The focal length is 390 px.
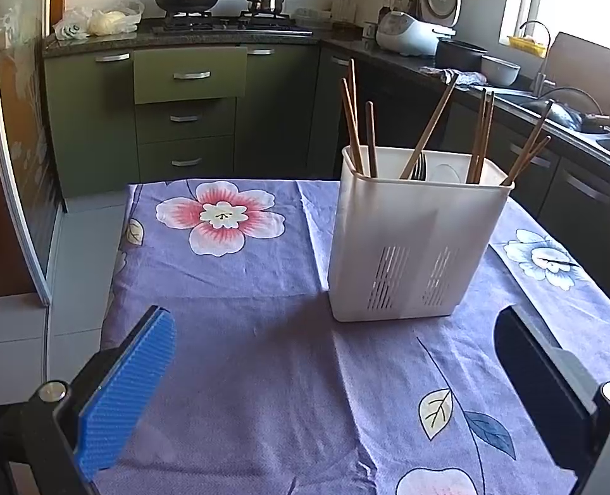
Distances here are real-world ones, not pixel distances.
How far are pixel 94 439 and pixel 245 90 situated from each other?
163.4 cm

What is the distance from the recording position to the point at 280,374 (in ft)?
1.038

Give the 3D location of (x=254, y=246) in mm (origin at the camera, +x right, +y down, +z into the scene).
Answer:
(-59, -1, 454)

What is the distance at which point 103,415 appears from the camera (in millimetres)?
73

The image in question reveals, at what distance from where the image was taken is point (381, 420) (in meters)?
0.287

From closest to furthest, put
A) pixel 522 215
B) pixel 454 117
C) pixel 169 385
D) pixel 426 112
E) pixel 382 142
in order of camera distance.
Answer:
pixel 169 385
pixel 522 215
pixel 454 117
pixel 426 112
pixel 382 142

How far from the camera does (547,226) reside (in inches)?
32.96

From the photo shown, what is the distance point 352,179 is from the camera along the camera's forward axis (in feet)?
0.919

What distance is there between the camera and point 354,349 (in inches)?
13.58

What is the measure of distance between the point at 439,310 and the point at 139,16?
1833 mm

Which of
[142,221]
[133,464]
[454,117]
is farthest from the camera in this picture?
[454,117]

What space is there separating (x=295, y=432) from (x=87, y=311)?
1216 millimetres

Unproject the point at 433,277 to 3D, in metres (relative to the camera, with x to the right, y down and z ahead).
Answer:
(0.117, 0.029, 0.343)

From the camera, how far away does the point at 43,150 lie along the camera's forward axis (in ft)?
4.409

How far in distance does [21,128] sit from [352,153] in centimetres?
129.2

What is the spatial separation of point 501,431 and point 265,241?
32.8 centimetres

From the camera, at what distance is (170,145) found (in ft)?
5.444

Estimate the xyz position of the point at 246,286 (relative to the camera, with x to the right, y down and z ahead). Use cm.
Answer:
(-6.0, 4.0, 39.9)

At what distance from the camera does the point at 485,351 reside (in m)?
0.346

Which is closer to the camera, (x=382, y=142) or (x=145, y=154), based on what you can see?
(x=382, y=142)

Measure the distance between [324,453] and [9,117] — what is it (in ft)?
4.107

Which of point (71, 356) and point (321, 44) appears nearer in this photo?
point (71, 356)

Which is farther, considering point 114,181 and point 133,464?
point 114,181
